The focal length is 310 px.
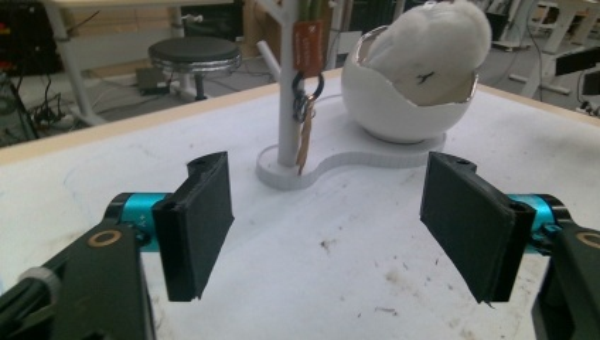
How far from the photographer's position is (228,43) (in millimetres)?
1166

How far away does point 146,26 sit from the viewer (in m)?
1.654

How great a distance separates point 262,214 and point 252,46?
2712mm

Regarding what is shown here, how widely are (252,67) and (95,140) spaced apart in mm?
2395

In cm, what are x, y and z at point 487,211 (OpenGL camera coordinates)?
(4.7, -1.0, -7.6)

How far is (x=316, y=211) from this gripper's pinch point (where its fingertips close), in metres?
0.142

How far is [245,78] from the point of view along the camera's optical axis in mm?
2332

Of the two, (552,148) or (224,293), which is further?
(552,148)

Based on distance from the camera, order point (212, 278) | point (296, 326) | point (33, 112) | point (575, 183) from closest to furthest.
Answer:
point (296, 326)
point (212, 278)
point (575, 183)
point (33, 112)

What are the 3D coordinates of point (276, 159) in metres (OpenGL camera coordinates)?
(-0.022, 0.010, -0.289)

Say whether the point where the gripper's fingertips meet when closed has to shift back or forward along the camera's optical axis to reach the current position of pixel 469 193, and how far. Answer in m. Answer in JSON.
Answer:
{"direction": "back", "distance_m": 0.030}

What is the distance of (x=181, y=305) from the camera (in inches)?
7.00

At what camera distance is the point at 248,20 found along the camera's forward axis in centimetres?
256.3

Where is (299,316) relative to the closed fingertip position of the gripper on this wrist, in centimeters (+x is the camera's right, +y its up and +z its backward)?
(-1.0, -7.8, -6.5)

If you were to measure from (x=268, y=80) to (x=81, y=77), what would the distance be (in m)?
1.208

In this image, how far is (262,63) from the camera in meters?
2.672

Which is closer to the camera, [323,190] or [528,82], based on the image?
[323,190]

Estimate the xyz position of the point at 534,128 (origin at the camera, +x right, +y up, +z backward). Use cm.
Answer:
(33.2, 6.0, -43.3)

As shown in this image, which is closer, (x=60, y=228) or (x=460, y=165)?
(x=460, y=165)

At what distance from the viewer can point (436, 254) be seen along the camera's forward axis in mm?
225

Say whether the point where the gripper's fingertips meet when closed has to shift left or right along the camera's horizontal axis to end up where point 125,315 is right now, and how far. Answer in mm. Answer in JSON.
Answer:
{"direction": "left", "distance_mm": 37}

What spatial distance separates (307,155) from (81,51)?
165.8 cm

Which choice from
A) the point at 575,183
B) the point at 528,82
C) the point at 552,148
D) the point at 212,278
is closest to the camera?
the point at 212,278

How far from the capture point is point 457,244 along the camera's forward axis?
89mm

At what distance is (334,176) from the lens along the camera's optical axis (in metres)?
0.297

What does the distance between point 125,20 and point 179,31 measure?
267mm

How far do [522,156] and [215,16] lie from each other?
2646 millimetres
